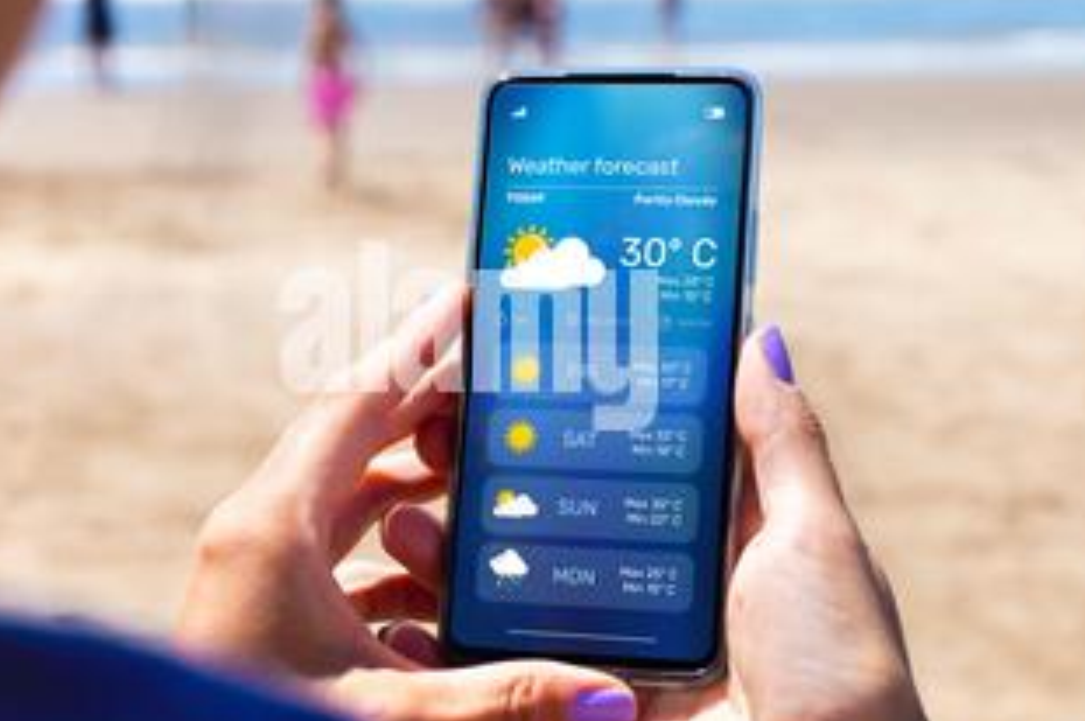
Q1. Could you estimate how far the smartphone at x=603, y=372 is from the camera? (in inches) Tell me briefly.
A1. Depth: 34.4 inches.

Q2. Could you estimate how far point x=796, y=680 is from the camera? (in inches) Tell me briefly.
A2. Depth: 31.8 inches.

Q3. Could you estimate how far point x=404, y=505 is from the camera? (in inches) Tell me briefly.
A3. Depth: 36.3 inches.

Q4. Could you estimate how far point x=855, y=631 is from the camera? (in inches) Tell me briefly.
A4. Depth: 31.7 inches.

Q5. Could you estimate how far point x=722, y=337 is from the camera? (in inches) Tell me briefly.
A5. Depth: 34.1 inches.

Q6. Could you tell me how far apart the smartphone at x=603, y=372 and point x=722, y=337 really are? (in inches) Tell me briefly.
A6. About 1.3 inches apart.

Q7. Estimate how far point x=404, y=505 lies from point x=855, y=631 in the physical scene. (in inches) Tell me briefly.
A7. Straight line: 6.3 inches.

